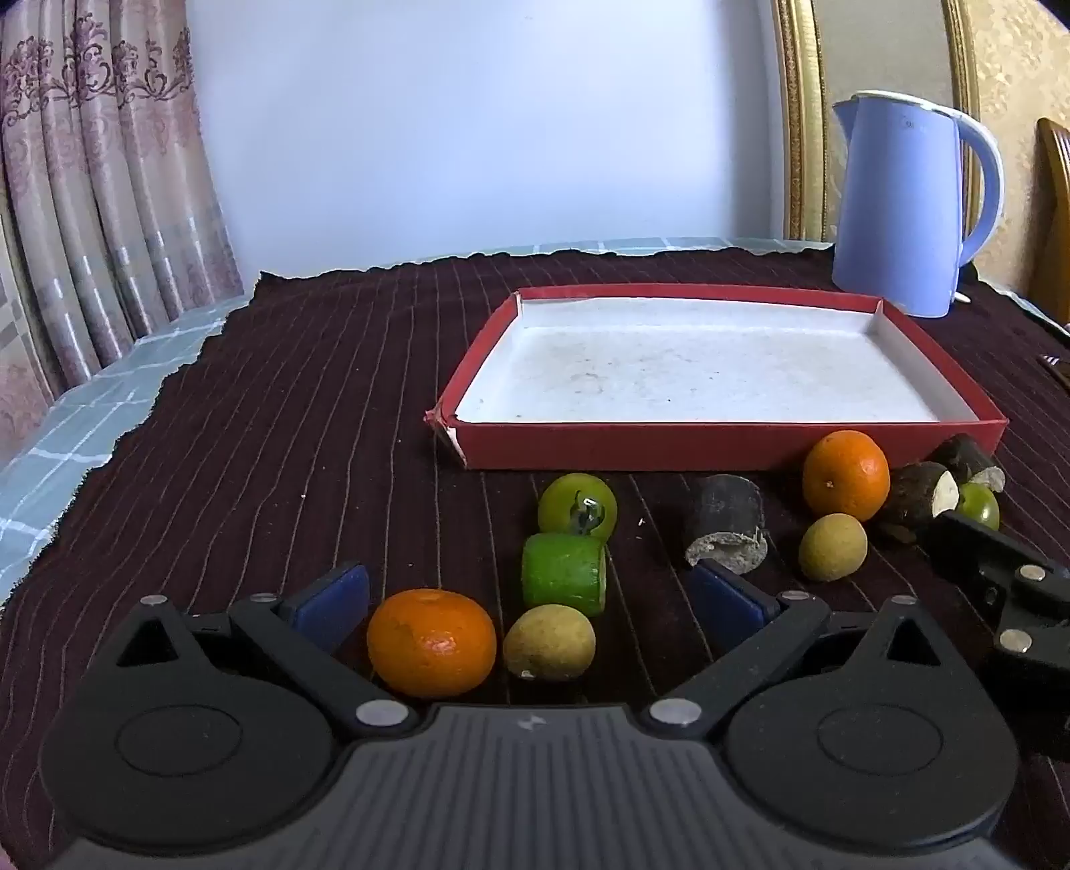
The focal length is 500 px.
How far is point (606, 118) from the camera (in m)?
0.755
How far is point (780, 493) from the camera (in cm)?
22.1
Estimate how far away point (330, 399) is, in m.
0.350
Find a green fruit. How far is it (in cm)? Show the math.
Location: (577, 502)
Opposite edges: (540, 499), (617, 511)
Size in pixels = sqrt((617 - 540)**2 + (511 - 499)**2) = 78 px
Real size ~ 3.2 cm
Distance from the camera = focal length * real size / size in pixels = 500 * 3.2 / 78 = 20.5 cm
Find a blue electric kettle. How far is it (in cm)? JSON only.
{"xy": [901, 249], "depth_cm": 37.2}
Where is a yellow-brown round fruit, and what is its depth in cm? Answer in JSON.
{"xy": [834, 548], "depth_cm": 16.7}
